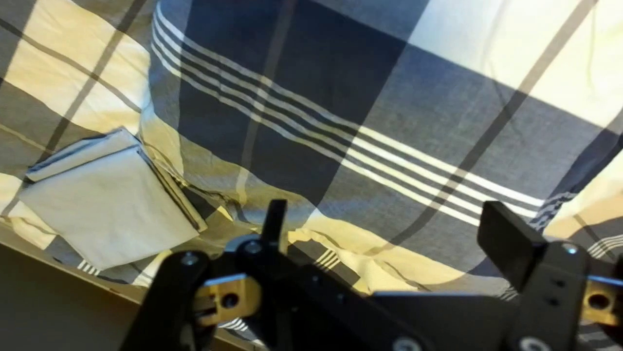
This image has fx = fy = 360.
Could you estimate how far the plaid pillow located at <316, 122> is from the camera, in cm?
About 26.8 cm.
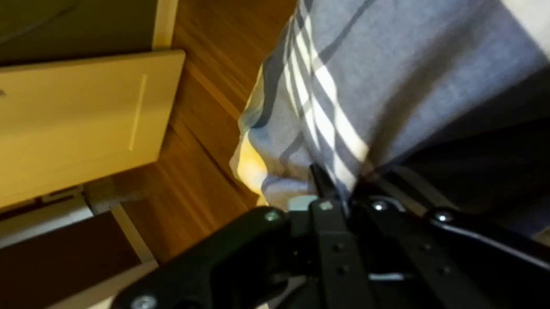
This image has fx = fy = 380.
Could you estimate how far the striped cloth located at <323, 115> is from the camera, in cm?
About 15.4 cm.
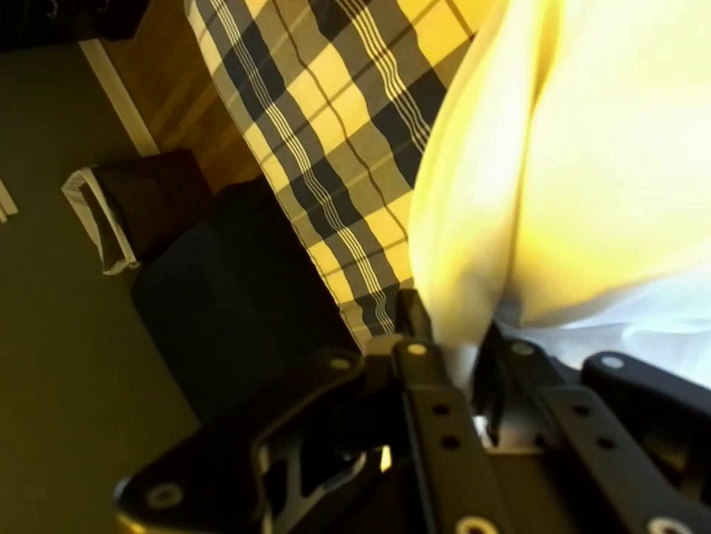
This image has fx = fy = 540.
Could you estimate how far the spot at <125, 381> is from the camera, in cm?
About 241.4 cm.
